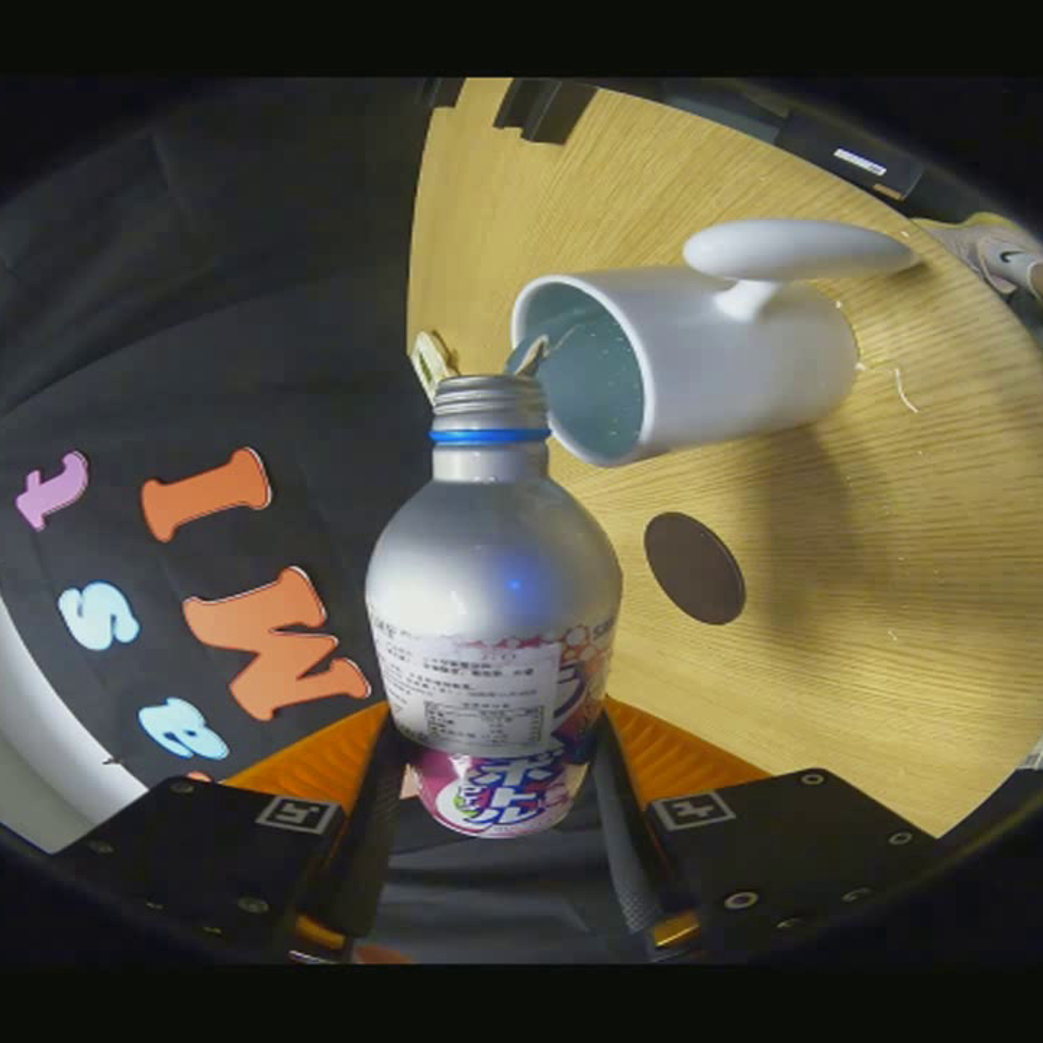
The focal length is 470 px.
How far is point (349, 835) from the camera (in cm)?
7.1
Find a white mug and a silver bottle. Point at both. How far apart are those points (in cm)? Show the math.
White mug: at (697, 357), depth ≈ 8.8 cm
Silver bottle: at (491, 574), depth ≈ 9.0 cm
Difference in the image plane ≈ 6.9 cm
Depth difference = 9.0 - 8.8 = 0.2 cm
Straight-line distance = sqrt(difference in the image plane^2 + depth difference^2) = sqrt(6.9^2 + 0.2^2) = 6.9 cm
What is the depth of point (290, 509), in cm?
67.8
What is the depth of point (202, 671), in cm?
68.6
